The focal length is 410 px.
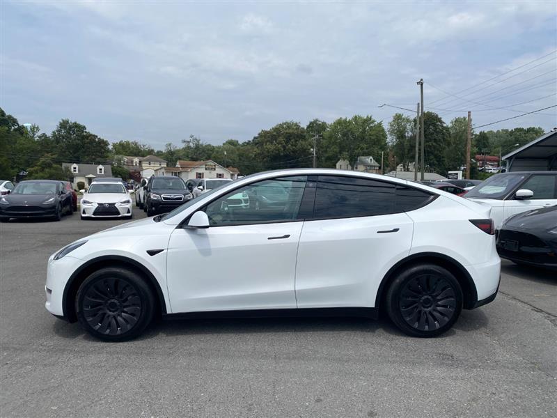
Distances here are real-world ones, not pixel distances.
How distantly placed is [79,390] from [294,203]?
242 centimetres

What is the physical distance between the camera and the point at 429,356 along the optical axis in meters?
3.66

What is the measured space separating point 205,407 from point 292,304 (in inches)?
52.7

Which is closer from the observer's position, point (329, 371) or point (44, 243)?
point (329, 371)

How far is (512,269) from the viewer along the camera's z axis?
7.13 m

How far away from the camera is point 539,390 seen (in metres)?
3.09

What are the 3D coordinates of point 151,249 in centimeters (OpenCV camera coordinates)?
(-121, 38, 389)

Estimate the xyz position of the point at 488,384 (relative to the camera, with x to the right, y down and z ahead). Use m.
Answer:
(1.64, 1.37, 3.19)

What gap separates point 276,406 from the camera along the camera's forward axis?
9.50ft

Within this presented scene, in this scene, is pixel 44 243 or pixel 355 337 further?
pixel 44 243

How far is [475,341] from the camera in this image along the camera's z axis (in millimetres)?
4000

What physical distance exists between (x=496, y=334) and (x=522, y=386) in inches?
42.6

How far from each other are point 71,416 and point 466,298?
3.62m

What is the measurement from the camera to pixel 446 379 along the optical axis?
326 centimetres

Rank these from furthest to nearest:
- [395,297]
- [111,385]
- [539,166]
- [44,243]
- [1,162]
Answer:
[1,162], [539,166], [44,243], [395,297], [111,385]

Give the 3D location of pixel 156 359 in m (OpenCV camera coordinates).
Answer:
(-1.08, 1.33, 3.62)

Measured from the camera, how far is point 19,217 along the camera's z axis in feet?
46.8

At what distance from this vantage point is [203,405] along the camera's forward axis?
2926mm

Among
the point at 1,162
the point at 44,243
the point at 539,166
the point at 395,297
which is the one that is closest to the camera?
the point at 395,297

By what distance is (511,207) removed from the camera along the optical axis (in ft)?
26.4

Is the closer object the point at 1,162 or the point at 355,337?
the point at 355,337

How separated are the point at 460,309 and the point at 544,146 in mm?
14610

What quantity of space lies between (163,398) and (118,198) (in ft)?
43.4
